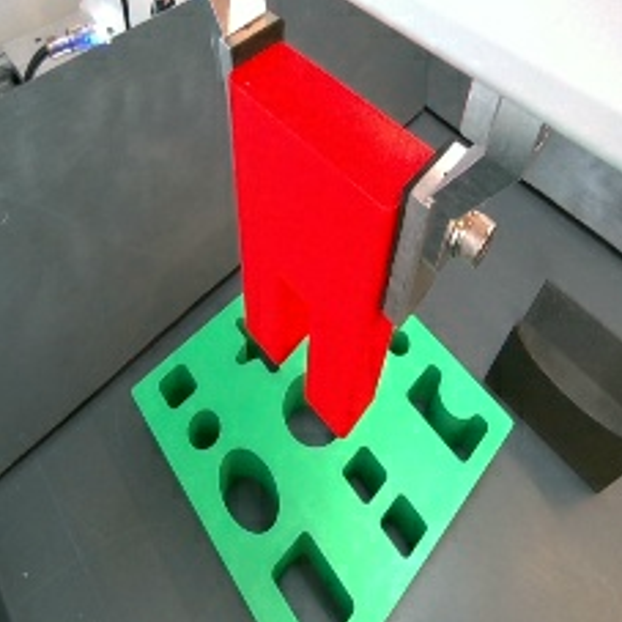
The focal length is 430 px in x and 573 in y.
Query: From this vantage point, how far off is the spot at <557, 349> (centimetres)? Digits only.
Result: 44.5
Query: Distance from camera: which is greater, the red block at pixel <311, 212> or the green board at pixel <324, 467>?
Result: green board
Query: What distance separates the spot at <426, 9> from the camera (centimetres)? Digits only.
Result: 7.5
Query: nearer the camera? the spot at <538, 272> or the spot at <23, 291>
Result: spot at <23, 291>
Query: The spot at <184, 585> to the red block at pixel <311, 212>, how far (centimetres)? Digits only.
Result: 29.7
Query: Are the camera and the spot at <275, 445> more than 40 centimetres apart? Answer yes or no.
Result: No.
